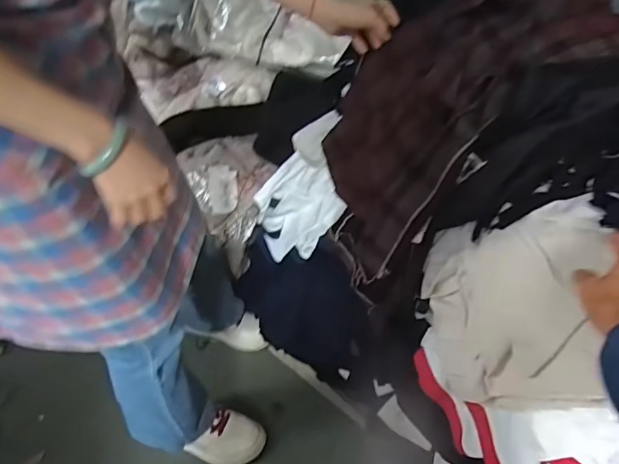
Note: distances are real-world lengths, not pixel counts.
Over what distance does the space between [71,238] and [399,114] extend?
44.6 centimetres

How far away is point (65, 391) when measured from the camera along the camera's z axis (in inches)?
37.96

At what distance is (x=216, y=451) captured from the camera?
0.872 m

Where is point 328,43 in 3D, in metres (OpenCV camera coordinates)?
(0.042, -0.419, 1.056)

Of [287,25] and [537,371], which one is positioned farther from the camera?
[287,25]

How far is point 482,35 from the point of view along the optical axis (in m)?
0.627

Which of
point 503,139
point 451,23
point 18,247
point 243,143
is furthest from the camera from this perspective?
point 243,143

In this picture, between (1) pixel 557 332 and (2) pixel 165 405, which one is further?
(2) pixel 165 405

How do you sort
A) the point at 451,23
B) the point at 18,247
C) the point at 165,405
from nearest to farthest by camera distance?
the point at 18,247, the point at 451,23, the point at 165,405

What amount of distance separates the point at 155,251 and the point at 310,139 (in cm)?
37.7

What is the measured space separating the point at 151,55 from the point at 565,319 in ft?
3.494

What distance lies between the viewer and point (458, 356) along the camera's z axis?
0.621 m

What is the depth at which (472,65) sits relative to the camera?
0.621 m

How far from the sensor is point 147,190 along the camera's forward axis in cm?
47.1

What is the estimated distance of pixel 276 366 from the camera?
1.065 m

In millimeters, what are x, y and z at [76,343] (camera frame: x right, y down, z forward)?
(-304, 146, 618)

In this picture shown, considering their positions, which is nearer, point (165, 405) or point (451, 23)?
point (451, 23)

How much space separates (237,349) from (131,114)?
1.952ft

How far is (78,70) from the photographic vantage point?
482 mm

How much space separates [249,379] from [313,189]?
0.470 metres

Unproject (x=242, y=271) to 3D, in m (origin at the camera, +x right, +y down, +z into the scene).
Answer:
(-0.146, 0.085, 1.030)

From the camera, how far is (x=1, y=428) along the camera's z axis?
0.961 m

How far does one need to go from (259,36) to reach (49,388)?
87.7 cm
